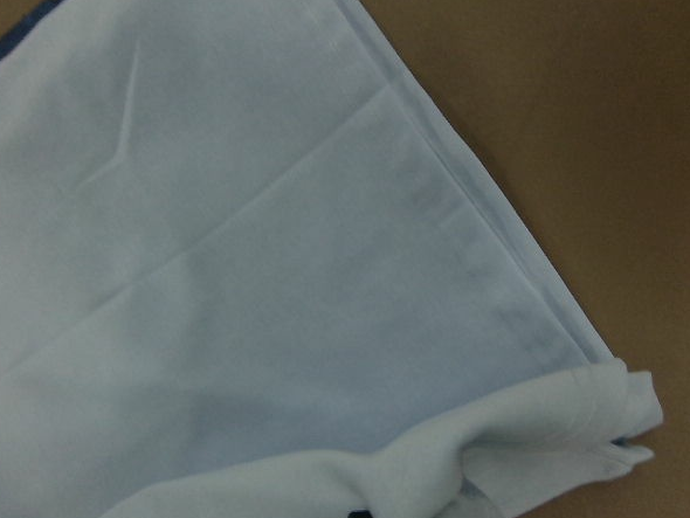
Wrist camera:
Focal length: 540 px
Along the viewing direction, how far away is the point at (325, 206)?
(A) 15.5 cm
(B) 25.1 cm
B
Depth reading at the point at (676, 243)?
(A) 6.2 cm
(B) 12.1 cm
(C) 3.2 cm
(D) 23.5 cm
D
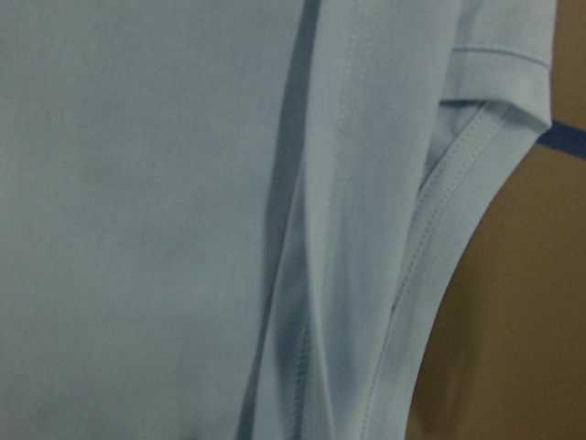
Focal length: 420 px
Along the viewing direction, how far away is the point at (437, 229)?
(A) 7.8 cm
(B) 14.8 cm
B
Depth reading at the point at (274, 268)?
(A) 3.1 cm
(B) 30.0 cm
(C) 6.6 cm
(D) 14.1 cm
D
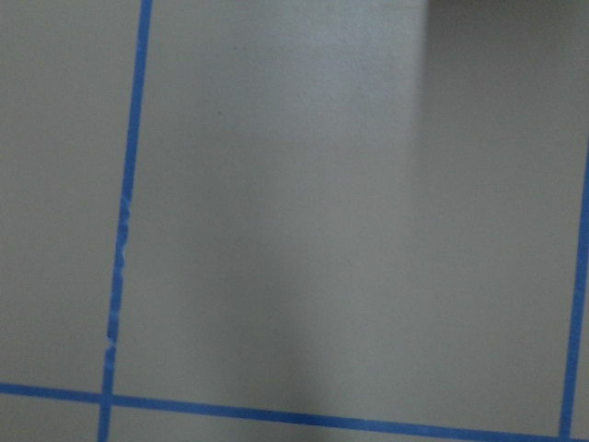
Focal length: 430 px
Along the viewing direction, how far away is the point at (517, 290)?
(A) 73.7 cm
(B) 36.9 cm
B
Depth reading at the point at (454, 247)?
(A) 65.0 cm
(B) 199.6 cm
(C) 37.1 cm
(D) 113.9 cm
C
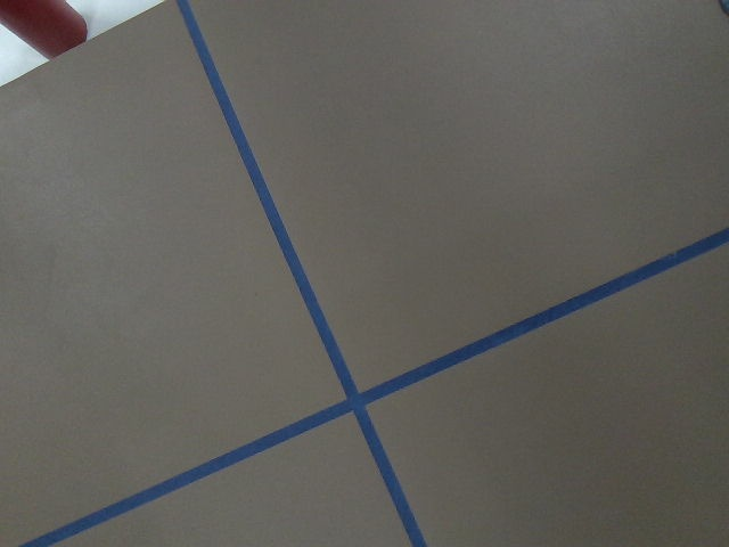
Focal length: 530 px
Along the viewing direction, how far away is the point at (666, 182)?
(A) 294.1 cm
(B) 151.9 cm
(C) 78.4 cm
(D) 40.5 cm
D
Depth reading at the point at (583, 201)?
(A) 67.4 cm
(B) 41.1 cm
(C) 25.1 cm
B
